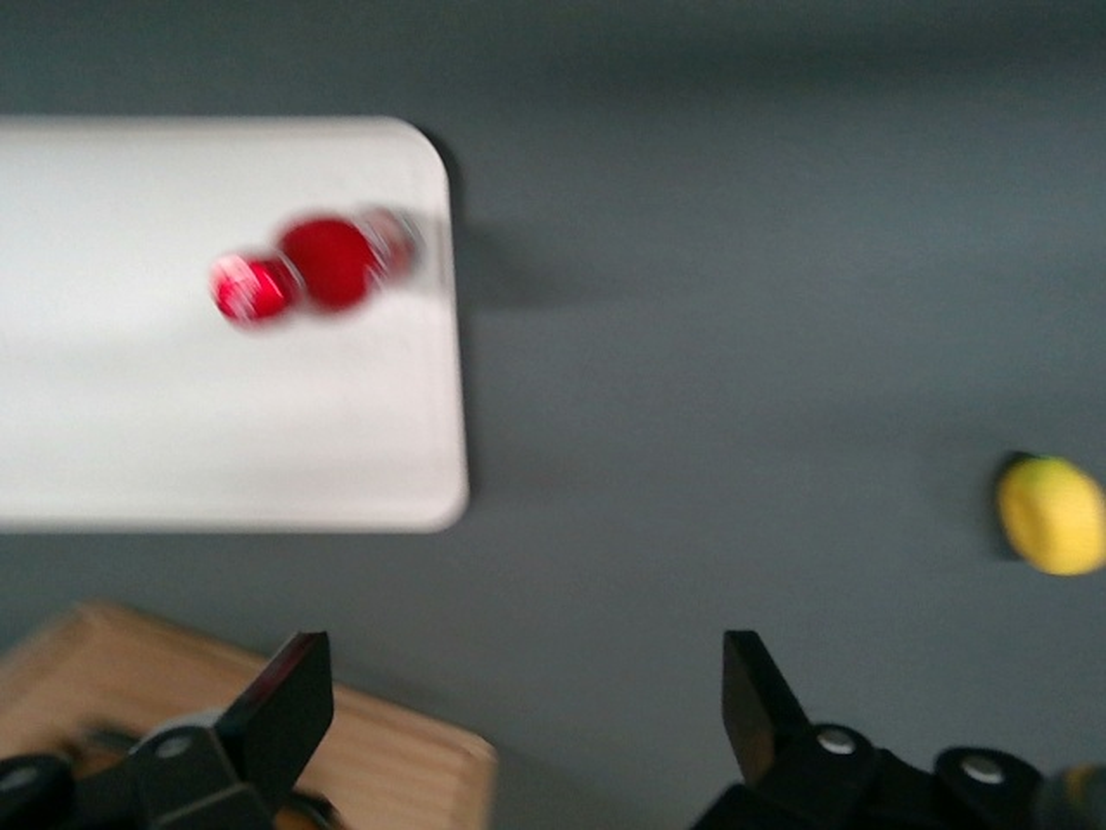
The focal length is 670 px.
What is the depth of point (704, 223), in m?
0.408
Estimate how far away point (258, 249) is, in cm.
41.4
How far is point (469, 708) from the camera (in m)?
0.530
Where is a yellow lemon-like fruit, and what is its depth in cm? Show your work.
Position in the image: (1051, 514)
Opposite edges: (1048, 455), (1048, 573)
Apparent span = 573 - 455 = 118 px
True span ≈ 8.0 cm
Distance = focal length * true span / apparent span = 670 * 8.0 / 118 = 45.4 cm
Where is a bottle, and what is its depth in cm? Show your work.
Position in the image: (320, 265)
Opposite edges: (307, 217), (321, 311)
Apparent span = sqrt((321 - 307)^2 + (311 - 217)^2) = 95 px
True span ≈ 4.2 cm
Distance = focal length * true span / apparent span = 670 * 4.2 / 95 = 29.6 cm
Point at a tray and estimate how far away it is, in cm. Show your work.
Position in the image: (173, 433)
Opposite edges: (235, 120), (235, 531)
Apparent span = 531 - 120 = 411 px
True span ≈ 27.7 cm
Distance = focal length * true span / apparent span = 670 * 27.7 / 411 = 45.2 cm
